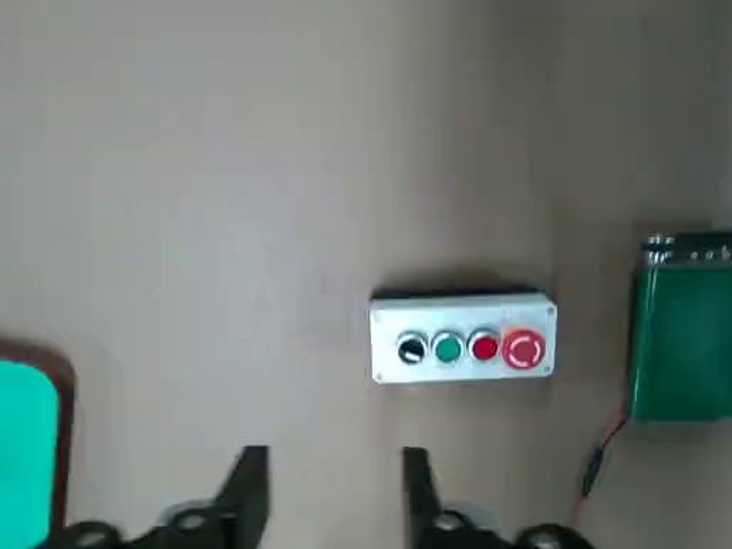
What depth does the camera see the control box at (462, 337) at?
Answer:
50.1 centimetres
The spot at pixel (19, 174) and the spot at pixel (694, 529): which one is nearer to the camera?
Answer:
the spot at pixel (19, 174)
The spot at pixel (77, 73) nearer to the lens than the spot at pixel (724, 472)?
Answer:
yes
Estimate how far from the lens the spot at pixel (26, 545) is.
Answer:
62.2 centimetres
